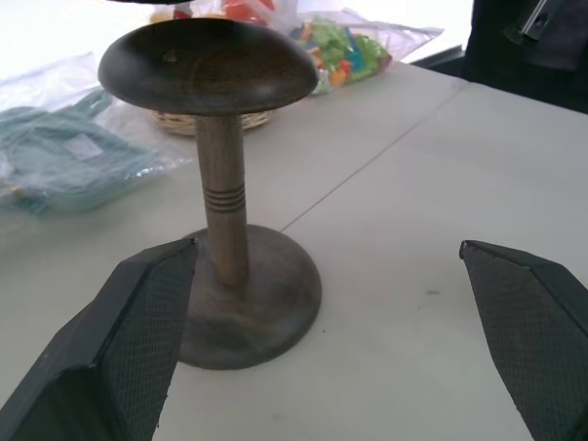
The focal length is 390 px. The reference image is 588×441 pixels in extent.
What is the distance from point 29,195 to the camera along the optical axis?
0.345 meters

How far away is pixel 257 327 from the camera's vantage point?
0.920ft

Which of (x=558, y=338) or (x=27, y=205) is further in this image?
(x=27, y=205)

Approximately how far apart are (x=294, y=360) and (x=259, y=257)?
9.3 cm

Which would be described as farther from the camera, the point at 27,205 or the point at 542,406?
the point at 27,205

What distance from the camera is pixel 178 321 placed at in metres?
0.087

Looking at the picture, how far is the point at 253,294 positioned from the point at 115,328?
245 mm

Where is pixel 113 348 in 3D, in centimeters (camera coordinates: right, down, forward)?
(-2.8, 2.0, 5.9)

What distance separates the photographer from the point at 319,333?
304 millimetres

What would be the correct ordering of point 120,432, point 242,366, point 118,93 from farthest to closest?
point 242,366, point 118,93, point 120,432

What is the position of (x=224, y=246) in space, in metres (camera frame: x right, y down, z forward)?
(-0.051, 0.019, 0.283)

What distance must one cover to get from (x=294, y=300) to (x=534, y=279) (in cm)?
23.9

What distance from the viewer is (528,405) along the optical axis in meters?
0.075

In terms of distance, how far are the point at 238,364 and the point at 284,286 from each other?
0.071 meters

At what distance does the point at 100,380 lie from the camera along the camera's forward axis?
0.057 metres

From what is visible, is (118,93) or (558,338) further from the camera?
(118,93)

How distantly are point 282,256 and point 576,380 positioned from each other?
0.924ft

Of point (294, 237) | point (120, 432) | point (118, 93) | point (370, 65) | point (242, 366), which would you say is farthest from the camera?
point (370, 65)

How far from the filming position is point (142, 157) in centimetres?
43.9

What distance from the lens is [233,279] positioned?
303 millimetres

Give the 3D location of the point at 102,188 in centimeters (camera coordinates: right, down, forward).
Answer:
(-19.1, -3.2, 38.4)

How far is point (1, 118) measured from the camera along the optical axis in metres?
0.403

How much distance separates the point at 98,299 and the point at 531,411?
0.275ft
